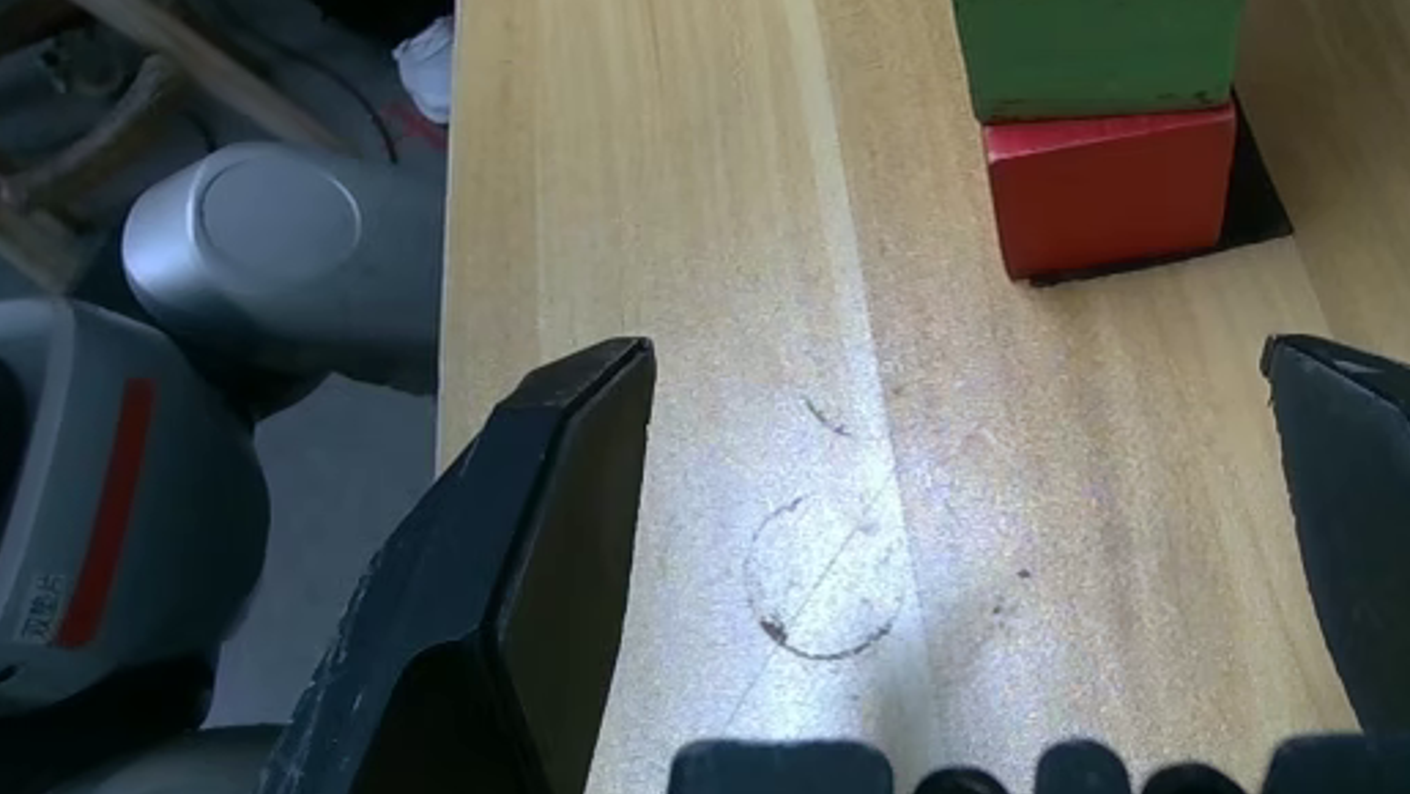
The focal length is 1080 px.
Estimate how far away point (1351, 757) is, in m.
0.062
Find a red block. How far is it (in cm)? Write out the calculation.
Pixel: (1115, 190)
Endpoints: (995, 202), (1227, 183)
Apparent span = sqrt((1227 - 995)**2 + (202 - 183)**2) = 233 px
Actual span ~ 3.9 cm
Depth = focal length * actual span / apparent span = 1080 * 3.9 / 233 = 18.1 cm
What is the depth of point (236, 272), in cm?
40.0
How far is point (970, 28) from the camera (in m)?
0.155
